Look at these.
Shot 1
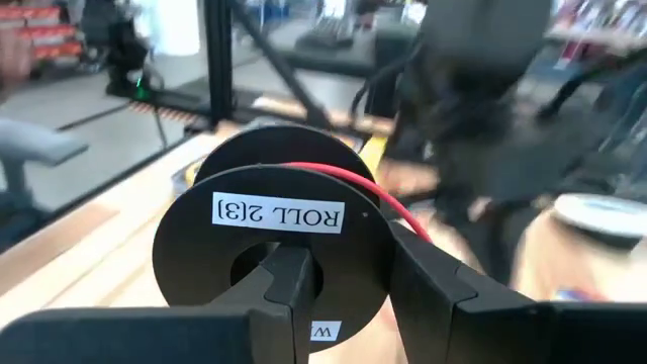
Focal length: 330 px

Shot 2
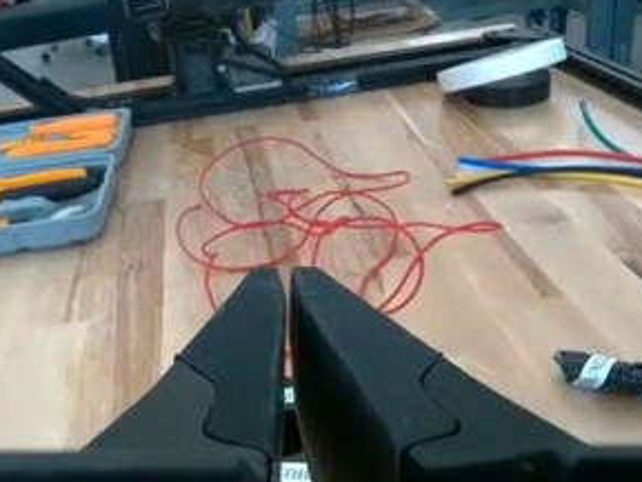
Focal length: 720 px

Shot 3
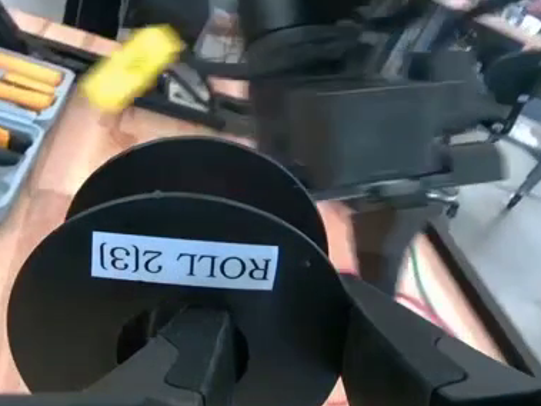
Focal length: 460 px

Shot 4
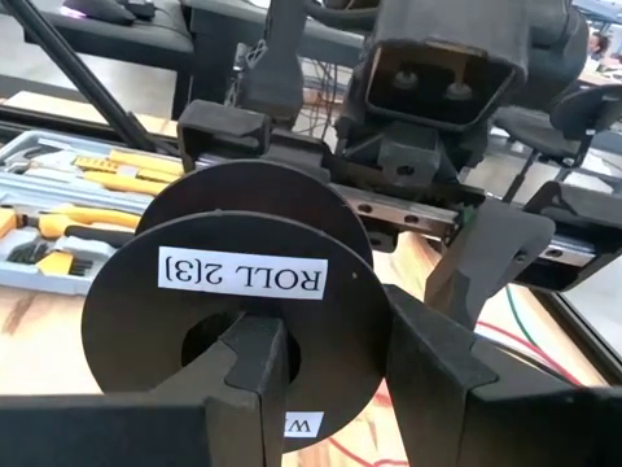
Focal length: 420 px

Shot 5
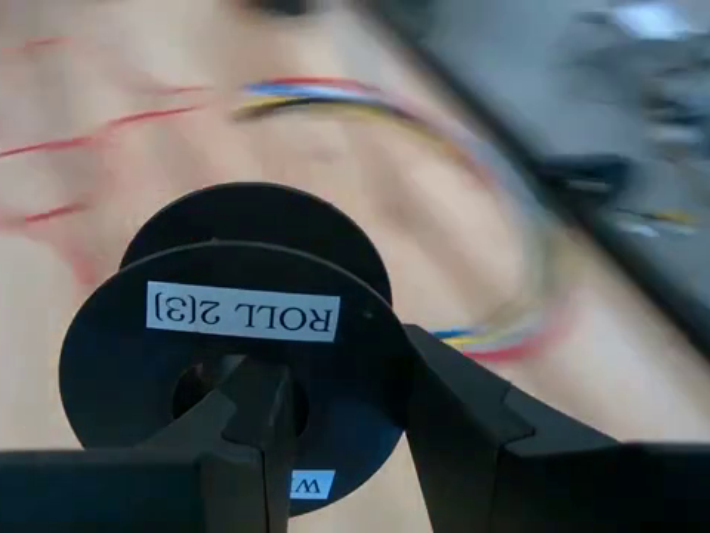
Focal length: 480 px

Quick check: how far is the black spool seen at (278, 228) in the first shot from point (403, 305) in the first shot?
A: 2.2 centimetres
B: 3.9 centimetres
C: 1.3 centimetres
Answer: B
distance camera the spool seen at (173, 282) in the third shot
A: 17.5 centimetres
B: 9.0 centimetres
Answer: B
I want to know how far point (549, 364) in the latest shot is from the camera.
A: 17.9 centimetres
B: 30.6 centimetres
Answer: B
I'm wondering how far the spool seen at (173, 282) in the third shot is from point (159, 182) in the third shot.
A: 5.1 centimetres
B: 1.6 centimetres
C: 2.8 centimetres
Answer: C
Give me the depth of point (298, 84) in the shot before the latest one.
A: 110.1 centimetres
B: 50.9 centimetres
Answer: B
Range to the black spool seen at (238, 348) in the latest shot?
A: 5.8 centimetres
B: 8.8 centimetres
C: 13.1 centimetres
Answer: B
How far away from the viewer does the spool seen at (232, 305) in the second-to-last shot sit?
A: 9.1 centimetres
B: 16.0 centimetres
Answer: A
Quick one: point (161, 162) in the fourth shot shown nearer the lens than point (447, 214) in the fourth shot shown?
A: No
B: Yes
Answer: A
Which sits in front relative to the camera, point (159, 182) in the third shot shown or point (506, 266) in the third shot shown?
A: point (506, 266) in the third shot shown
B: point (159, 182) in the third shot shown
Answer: B
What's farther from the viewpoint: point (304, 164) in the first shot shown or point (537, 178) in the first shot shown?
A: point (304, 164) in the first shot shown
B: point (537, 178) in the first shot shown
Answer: B
